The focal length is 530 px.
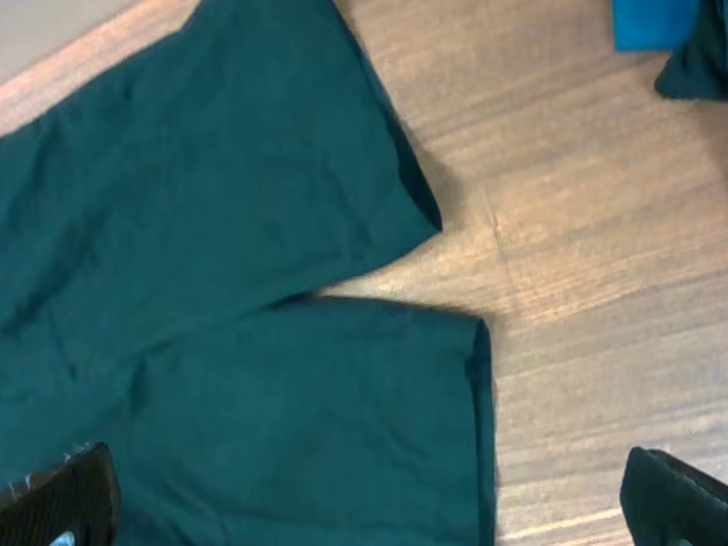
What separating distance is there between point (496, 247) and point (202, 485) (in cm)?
28.0

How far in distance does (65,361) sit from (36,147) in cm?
19.5

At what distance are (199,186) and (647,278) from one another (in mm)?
335

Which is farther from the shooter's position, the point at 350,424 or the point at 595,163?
the point at 350,424

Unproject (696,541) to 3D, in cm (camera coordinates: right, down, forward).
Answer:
(4.8, 3.9, 7.4)

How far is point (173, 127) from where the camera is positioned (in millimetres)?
440

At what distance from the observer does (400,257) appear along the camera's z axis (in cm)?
37.1

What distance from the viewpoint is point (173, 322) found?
0.423m

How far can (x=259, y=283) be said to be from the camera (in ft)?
1.319

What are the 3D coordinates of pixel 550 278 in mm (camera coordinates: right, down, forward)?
(122, 4, 339)

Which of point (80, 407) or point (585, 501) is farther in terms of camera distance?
point (80, 407)

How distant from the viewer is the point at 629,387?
31.7cm

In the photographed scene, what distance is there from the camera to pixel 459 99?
374 millimetres

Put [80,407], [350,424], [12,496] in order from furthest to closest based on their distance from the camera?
[80,407] > [350,424] > [12,496]

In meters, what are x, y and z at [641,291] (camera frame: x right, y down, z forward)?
(0.173, 0.012, 0.321)

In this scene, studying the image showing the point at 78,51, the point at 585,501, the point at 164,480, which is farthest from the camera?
the point at 78,51

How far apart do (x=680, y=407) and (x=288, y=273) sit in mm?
273

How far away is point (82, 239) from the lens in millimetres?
460

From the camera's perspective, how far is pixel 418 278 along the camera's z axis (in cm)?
36.8

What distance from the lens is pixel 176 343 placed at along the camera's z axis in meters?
0.421

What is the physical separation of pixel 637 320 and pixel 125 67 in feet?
1.497

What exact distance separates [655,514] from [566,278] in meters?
0.269

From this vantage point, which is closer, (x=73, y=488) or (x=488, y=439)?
(x=73, y=488)
